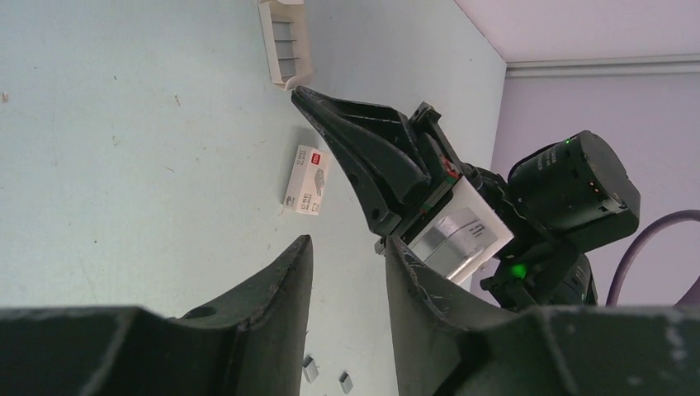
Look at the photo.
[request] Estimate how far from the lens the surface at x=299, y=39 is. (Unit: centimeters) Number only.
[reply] 27.2
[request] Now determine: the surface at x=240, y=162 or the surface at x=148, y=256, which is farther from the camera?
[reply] surface at x=240, y=162
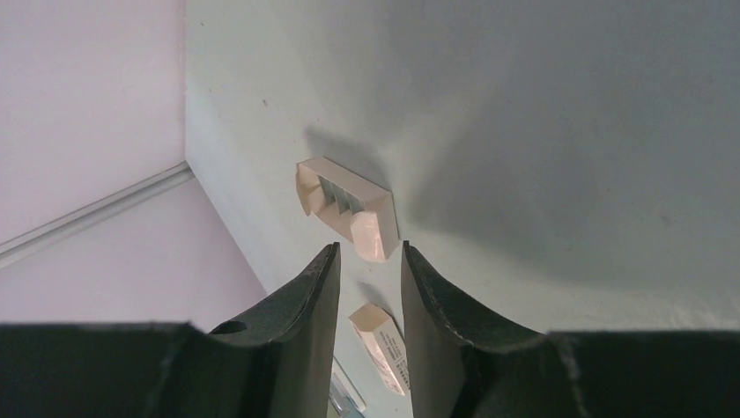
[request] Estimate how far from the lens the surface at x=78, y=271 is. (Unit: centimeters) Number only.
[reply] 63.6
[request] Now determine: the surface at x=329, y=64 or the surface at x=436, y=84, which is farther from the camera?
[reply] surface at x=329, y=64
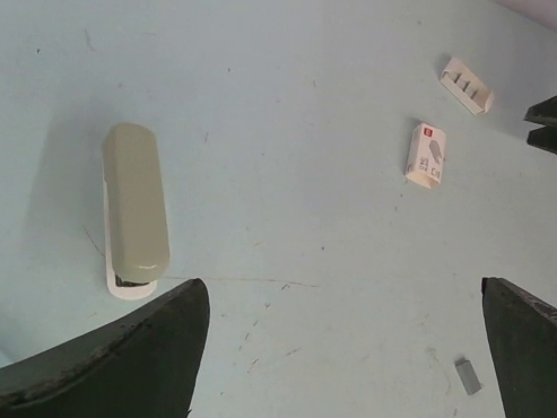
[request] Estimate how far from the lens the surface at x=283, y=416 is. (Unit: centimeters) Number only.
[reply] 32.9
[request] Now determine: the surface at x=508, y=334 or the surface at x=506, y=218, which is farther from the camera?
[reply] surface at x=506, y=218
